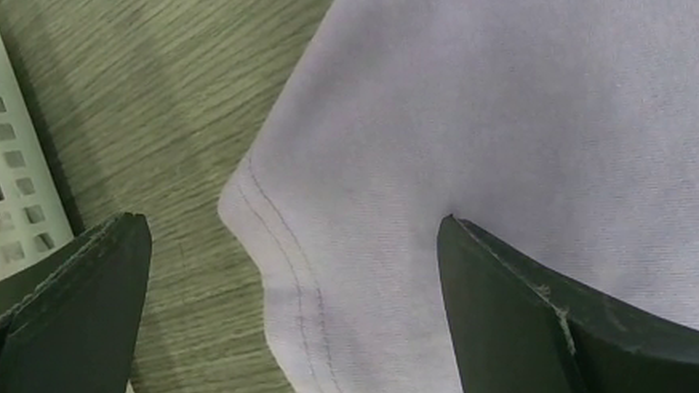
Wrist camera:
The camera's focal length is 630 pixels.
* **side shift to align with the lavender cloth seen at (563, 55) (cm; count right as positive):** 6.0
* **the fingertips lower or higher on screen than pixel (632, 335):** higher
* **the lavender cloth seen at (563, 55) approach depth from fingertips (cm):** 2.3
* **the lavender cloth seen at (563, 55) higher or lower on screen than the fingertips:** higher
